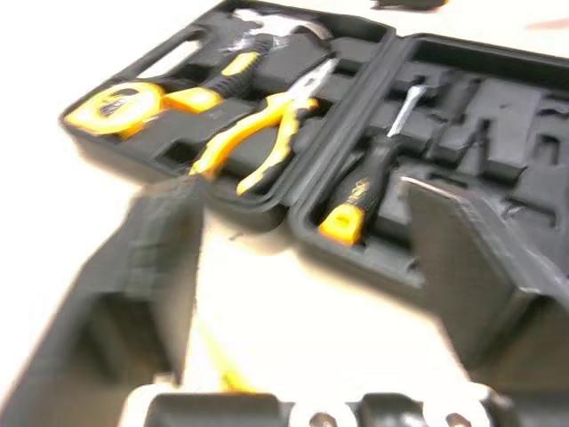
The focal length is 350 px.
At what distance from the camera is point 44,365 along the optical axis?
0.05 m

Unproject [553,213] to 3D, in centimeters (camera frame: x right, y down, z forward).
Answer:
(15.9, 0.0, 20.5)

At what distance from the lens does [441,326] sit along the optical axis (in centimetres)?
7.8

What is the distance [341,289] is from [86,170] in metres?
0.23

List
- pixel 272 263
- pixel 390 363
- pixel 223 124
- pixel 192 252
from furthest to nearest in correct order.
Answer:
pixel 223 124 > pixel 272 263 > pixel 390 363 > pixel 192 252

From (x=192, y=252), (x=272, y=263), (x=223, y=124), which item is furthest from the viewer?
(x=223, y=124)

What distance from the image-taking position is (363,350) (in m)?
0.18

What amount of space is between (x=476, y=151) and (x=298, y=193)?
135 millimetres

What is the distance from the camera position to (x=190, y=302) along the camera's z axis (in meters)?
0.08

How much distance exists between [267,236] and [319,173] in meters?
0.05

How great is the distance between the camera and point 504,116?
261 mm

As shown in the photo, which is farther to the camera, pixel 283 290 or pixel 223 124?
pixel 223 124

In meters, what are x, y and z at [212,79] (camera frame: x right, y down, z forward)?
(-0.063, -0.116, 0.302)

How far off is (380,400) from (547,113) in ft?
0.98

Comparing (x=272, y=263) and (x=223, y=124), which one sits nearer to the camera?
(x=272, y=263)

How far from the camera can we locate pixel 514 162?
0.23m

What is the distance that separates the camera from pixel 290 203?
0.21 metres

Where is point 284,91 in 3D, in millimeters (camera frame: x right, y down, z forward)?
(-1, -102, 291)

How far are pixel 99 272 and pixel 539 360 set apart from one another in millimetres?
82

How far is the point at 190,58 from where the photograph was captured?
330mm

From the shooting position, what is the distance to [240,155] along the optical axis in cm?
24.5

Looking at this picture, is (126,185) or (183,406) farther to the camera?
(126,185)

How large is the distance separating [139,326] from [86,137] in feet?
0.86
